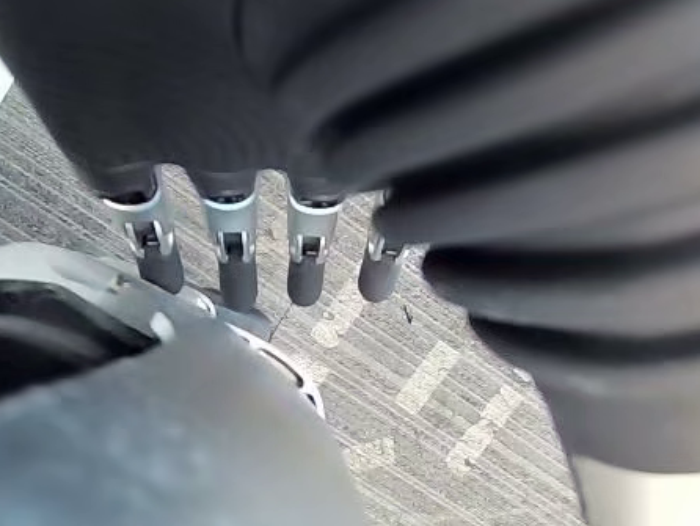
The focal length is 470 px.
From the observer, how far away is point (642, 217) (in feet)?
0.223

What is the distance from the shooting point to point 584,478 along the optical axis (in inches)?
4.03

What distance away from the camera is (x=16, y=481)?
0.073 metres

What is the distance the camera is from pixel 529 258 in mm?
74

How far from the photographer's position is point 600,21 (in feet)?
0.191

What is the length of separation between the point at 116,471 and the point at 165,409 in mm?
23

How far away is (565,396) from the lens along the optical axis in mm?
87

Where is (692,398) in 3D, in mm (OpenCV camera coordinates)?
(55, 22, 77)

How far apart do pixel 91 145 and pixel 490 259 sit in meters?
0.080

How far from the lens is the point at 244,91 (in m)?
0.080

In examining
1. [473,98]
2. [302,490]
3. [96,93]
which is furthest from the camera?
[302,490]

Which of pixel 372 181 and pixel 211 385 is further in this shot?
pixel 211 385

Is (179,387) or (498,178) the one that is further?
(179,387)

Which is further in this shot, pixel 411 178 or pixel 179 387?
pixel 179 387

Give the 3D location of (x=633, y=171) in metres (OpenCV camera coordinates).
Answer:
(0.036, -0.011, 0.065)

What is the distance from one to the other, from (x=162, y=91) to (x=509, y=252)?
0.207 ft

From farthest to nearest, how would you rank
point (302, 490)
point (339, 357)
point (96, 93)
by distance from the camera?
point (339, 357), point (302, 490), point (96, 93)

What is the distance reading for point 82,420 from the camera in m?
0.090

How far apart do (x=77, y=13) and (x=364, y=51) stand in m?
0.043

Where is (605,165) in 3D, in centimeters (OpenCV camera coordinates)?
(3.3, -1.2, 6.5)

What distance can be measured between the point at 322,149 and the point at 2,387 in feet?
0.257

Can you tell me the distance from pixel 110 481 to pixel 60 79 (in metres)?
0.072

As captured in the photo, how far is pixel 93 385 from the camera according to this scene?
0.331 feet
